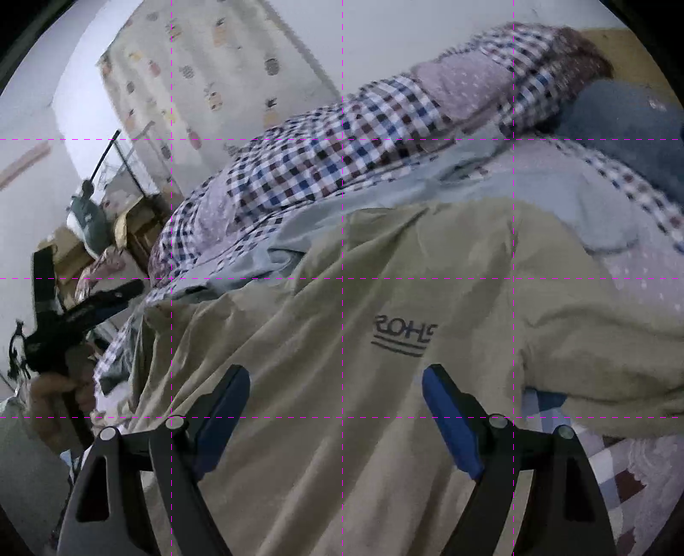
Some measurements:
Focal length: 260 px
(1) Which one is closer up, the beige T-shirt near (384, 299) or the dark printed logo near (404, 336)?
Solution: The dark printed logo
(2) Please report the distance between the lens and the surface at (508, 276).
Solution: 0.219 m
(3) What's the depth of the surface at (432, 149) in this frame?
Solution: 0.551 m
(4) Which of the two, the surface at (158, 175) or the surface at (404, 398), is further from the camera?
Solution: The surface at (158, 175)
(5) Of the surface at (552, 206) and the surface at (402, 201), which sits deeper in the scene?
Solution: The surface at (402, 201)
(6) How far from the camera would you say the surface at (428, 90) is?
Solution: 0.474 m
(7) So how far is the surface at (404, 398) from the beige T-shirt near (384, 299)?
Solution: 0.114 m
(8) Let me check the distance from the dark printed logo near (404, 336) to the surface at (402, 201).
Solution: 0.257 m
